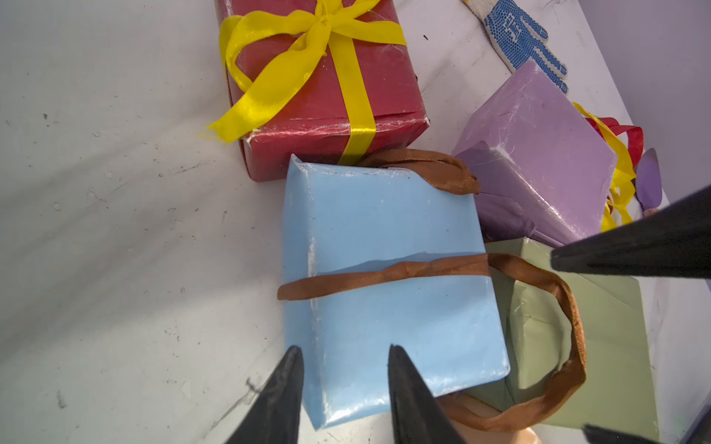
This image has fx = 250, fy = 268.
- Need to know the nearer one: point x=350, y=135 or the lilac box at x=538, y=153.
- point x=350, y=135
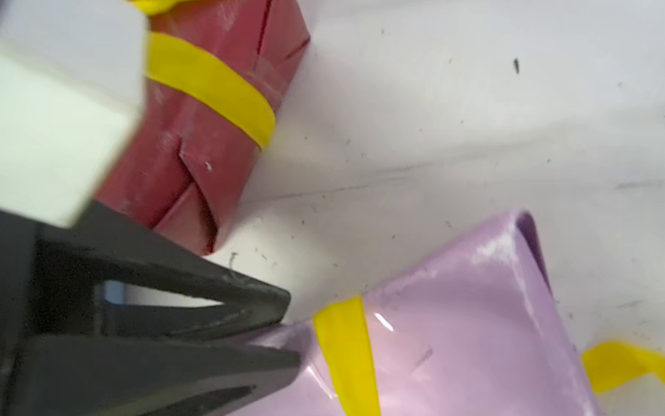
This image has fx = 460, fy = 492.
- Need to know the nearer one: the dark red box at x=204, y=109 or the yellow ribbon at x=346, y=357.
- the yellow ribbon
